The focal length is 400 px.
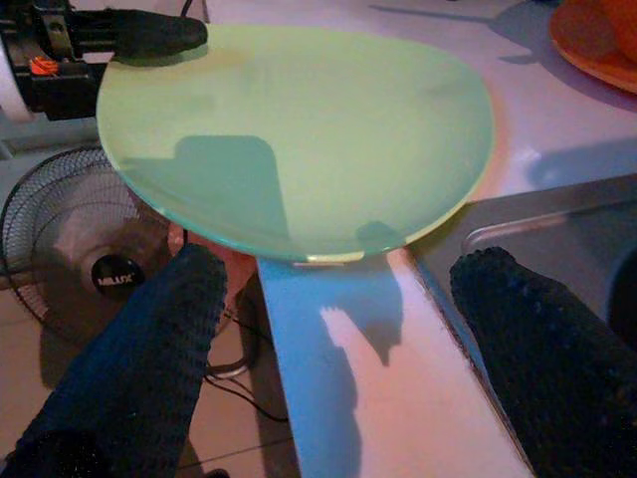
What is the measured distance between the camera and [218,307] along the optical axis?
0.10 m

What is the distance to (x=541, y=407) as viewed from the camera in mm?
69

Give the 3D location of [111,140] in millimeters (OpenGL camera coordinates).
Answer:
(-105, 45, -198)

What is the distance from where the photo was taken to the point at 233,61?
266 mm

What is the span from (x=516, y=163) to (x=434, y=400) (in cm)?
15.1

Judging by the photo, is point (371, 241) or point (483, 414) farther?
point (371, 241)

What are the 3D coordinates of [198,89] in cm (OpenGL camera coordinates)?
(-7.4, 8.7, -24.2)

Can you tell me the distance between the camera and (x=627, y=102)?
27.3cm

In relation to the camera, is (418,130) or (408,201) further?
(418,130)

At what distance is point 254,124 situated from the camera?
0.23 m

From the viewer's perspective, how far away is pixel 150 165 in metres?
0.20

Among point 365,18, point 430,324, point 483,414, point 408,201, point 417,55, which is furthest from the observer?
point 365,18

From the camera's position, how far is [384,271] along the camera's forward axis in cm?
17.7

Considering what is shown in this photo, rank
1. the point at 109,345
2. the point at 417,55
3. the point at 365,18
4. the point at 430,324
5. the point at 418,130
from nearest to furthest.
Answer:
the point at 109,345 < the point at 430,324 < the point at 418,130 < the point at 417,55 < the point at 365,18

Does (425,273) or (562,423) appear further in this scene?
(425,273)

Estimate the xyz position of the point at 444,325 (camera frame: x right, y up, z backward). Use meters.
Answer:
(0.050, -0.038, -0.156)

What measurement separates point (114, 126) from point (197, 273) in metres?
0.16

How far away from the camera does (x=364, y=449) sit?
12.9 cm

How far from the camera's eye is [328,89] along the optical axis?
260 millimetres

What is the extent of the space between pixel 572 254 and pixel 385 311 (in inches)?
3.55

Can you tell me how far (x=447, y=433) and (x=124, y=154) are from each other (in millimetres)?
186

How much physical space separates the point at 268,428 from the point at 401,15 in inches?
31.23
